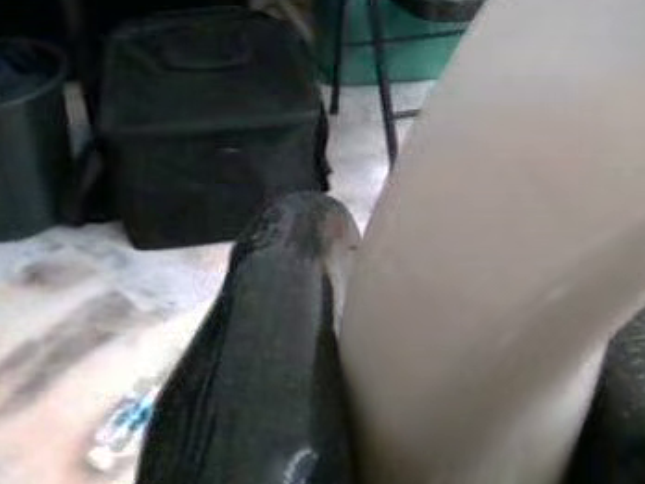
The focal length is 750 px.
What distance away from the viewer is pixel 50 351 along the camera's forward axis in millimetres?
1107

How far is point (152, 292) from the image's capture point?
1.208 m

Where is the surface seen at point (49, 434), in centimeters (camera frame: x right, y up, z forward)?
(-35.9, -25.3, 99.1)

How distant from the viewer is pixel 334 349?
65 millimetres

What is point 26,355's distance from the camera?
110.0cm

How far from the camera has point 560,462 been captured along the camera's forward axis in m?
0.063

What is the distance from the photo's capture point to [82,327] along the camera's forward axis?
3.766 feet

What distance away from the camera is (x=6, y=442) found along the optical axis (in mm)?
984

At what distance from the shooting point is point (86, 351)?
110.6cm

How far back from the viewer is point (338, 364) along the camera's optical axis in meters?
0.065

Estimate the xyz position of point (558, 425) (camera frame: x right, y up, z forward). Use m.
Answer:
(0.019, -0.015, 0.060)

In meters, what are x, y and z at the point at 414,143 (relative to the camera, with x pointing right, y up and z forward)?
(0.009, 0.009, 0.069)
